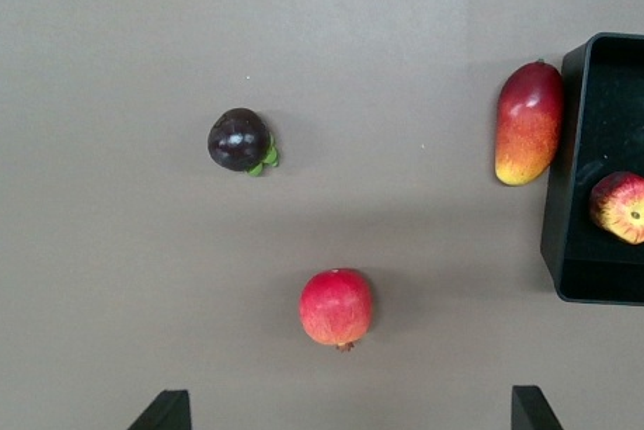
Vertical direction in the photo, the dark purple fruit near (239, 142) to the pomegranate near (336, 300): down.
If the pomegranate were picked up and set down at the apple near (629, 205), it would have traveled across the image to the right.
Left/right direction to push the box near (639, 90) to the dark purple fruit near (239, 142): left.
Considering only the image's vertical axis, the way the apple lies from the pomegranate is up.
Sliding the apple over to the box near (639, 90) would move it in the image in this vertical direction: up.
